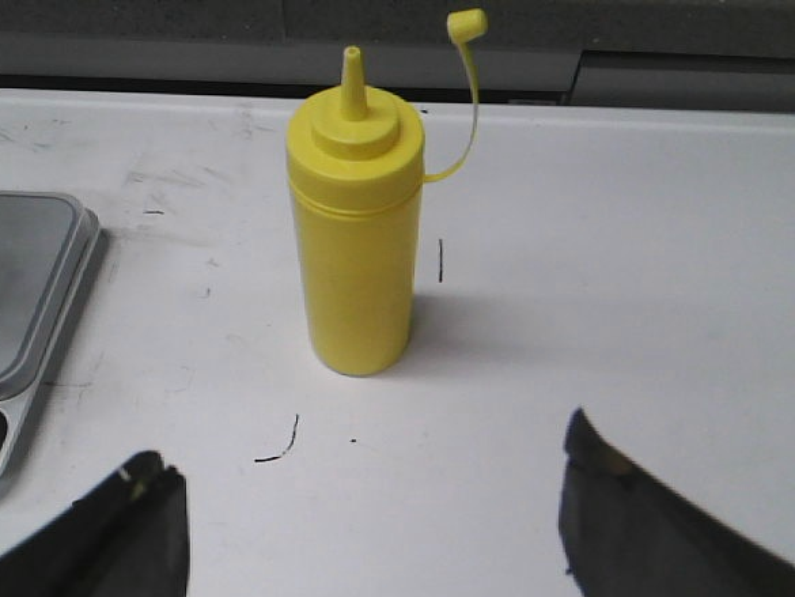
Is the scale near (8,254) found to the left or right of the bottle near (355,136) in this wrist-cam image?
Answer:
left
What is the depth of the scale near (8,254) relative to the bottle near (355,136), as seen from the camera: closer or farther?
Answer:
farther
With the bottle near (355,136) as the reference, is the scale near (8,254) down or up on screen?
Answer:
down
